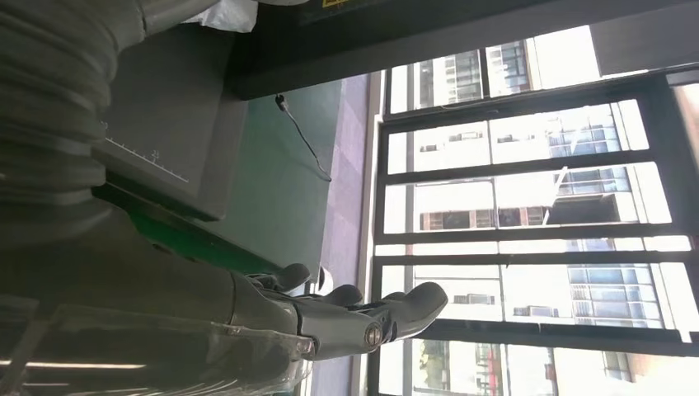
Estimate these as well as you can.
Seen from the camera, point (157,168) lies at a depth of 1 foot.
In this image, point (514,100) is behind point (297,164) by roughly 6 feet.
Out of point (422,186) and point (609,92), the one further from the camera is point (422,186).
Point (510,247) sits 8 feet from the camera.
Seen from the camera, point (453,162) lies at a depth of 9 feet.
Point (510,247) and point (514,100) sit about 3 feet from each other.
